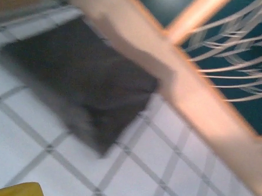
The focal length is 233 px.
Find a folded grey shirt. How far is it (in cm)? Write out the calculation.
Pixel: (85, 80)
Edge pixels: (31, 36), (132, 121)
Size in the image = sqrt((132 - 31)**2 + (121 - 36)**2) = 132 px
Physical size ~ 21.6 cm
Distance from the camera = focal length * physical size / size in the image = 233 * 21.6 / 132 = 38.1 cm
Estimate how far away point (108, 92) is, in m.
0.405
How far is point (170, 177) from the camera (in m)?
0.472
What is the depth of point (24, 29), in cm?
41.2
